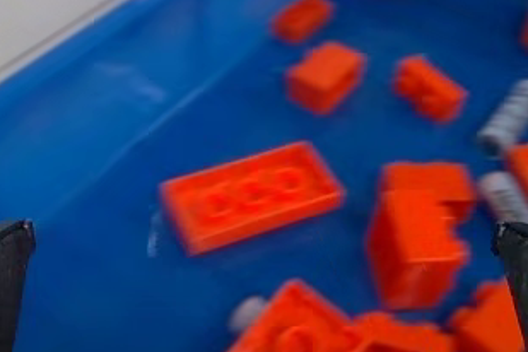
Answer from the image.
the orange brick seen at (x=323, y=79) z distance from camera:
290mm
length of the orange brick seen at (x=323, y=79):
36mm
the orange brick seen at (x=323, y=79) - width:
25mm
